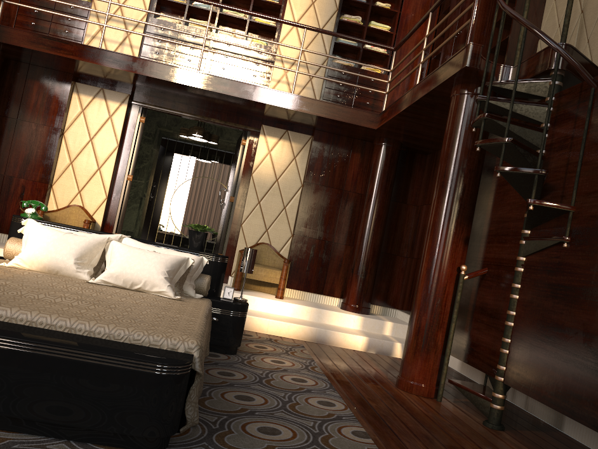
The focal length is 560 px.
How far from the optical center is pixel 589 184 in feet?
9.64

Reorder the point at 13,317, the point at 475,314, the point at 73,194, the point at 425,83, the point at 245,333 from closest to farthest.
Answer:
the point at 13,317
the point at 475,314
the point at 425,83
the point at 245,333
the point at 73,194

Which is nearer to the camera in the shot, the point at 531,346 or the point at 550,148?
the point at 531,346

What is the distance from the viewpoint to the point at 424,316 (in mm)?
3909

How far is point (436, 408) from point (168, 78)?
394 centimetres

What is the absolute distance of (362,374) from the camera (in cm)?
421

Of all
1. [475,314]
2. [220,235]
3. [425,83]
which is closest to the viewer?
[475,314]

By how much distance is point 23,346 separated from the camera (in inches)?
75.5

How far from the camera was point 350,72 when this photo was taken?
5854mm

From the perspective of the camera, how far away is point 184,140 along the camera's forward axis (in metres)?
8.20

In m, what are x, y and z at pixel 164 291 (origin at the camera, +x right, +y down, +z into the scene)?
(-0.79, 0.40, 3.32)

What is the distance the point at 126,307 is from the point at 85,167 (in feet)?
13.1

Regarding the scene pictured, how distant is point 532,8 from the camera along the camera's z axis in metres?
4.99

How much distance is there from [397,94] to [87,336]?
5327 millimetres

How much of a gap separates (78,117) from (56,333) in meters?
4.61

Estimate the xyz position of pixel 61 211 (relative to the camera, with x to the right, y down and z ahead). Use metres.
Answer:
(-2.53, -0.14, 5.98)

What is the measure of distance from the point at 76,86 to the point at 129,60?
3.35 ft

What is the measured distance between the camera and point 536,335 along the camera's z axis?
10.3ft

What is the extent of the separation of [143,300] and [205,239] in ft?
4.00

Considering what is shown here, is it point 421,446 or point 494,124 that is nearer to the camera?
point 421,446

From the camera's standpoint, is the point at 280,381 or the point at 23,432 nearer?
the point at 23,432

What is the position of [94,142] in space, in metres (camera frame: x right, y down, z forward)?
(-2.25, -0.90, 6.18)

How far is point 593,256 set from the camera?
9.16 ft
